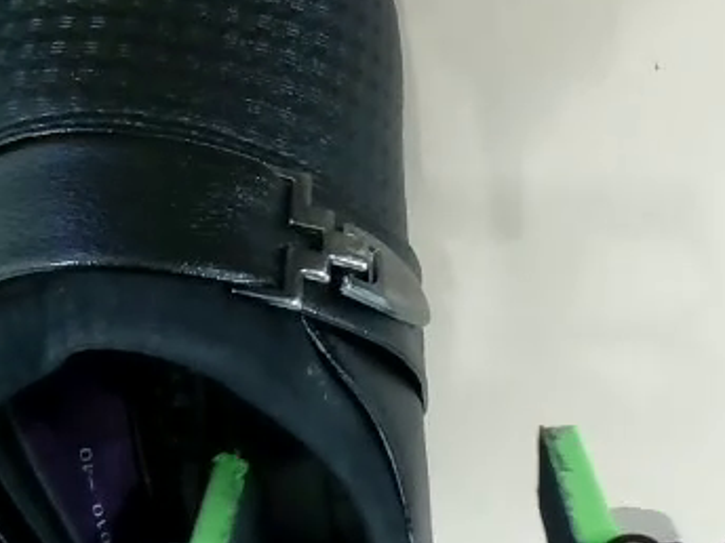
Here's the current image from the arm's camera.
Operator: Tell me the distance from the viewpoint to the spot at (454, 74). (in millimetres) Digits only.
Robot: 184
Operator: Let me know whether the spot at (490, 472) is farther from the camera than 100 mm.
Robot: yes
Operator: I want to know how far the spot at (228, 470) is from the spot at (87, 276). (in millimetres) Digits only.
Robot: 41
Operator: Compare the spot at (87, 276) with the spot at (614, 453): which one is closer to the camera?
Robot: spot at (87, 276)
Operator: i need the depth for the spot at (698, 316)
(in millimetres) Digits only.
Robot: 199
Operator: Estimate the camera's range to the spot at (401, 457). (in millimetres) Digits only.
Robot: 120
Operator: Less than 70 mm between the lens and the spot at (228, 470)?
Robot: no
